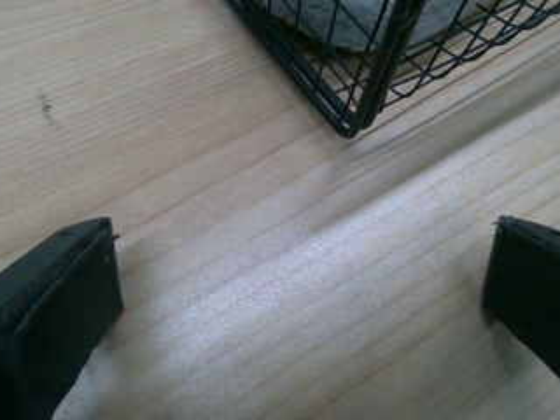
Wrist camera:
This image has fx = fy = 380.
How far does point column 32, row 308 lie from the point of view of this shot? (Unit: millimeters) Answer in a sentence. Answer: The estimated depth of point column 32, row 308 from the camera is 56 mm.
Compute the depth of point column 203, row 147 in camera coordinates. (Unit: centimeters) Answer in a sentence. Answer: Along the camera's viewing axis, point column 203, row 147 is 11.6 cm out.
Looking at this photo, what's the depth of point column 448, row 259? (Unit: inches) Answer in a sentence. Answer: The distance between the lens and point column 448, row 259 is 4.1 in.
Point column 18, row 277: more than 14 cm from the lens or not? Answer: no
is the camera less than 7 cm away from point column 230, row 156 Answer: no
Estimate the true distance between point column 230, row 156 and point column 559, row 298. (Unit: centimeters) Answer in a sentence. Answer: As the crow flies, point column 230, row 156 to point column 559, row 298 is 8.6 cm.
